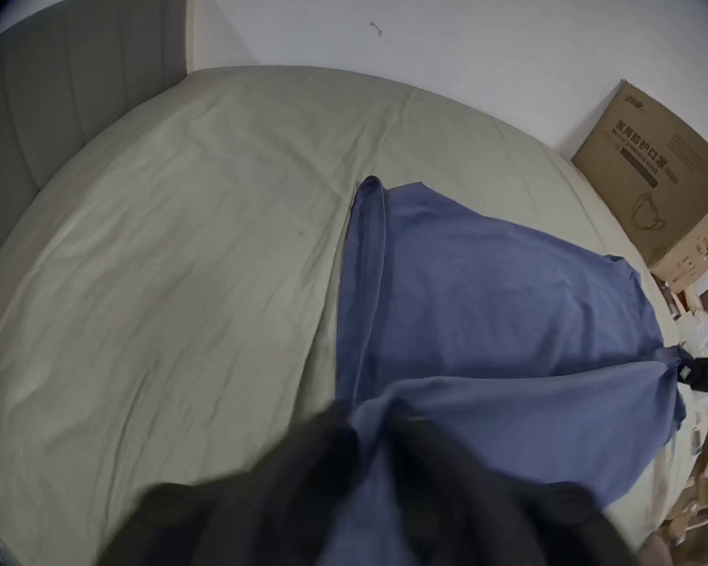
Estimate, in the real 3D scene, the distance from pixel (201, 199) to pixel (420, 257).
a. 213 mm
b. 529 mm
c. 336 mm
d. 834 mm
a.
Tell me how far into the scene pixel (289, 171) sits, measured from the camera.
a. 432 mm
b. 258 mm
b.
Tell me how far into the scene pixel (555, 181) sits, measured from the camera.
a. 476 mm
b. 731 mm
a.
distance camera pixel (420, 257)
a. 217 mm
b. 470 mm
a.
Distance from camera: which is greater, pixel (387, 119) or pixel (178, 478)?
a. pixel (387, 119)
b. pixel (178, 478)
a.
Taking depth into account, what's the distance between pixel (387, 119) and pixel (555, 181)?
a. 727 mm
b. 1991 mm
c. 1203 mm
d. 439 mm
d.
